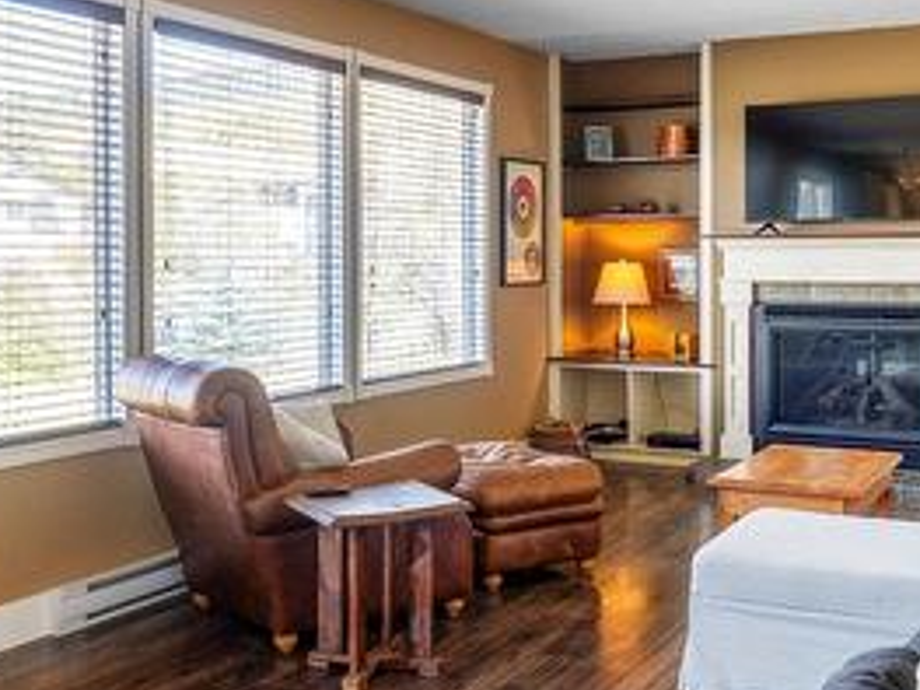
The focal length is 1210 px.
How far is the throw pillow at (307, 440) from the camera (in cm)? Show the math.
Opposite edges: (274, 406), (348, 463)
Actual size ≈ 30.7 cm
Size in the image = √((348 − 274)² + (463 − 406)²) = 93 px
Depth = focal length × actual size / size in the image = 1210 × 30.7 / 93 = 399.4 cm
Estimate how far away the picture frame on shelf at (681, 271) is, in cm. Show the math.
Opposite edges: (679, 247), (679, 301)
Actual size ≈ 32.9 cm
Size in the image = 301 − 247 = 54 px
Depth = focal length × actual size / size in the image = 1210 × 32.9 / 54 = 737.2 cm
